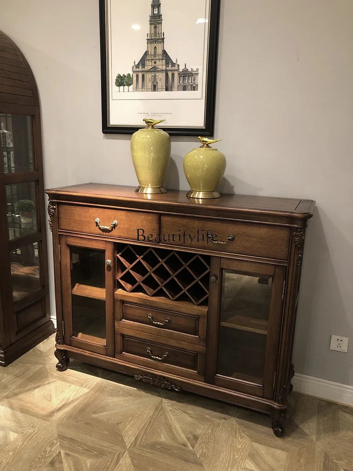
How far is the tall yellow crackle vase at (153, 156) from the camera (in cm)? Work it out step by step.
Opposite edges: (150, 118), (150, 194)
Physical size ≈ 38.9 cm
Apparent size = 194 - 118 = 76 px
Focal length ≈ 370 px
Depth = focal length * physical size / apparent size = 370 * 38.9 / 76 = 189.4 cm
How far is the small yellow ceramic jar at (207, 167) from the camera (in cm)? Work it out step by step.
Opposite edges: (203, 136), (203, 199)
Physical size ≈ 30.8 cm
Apparent size = 199 - 136 = 63 px
Depth = focal length * physical size / apparent size = 370 * 30.8 / 63 = 180.9 cm
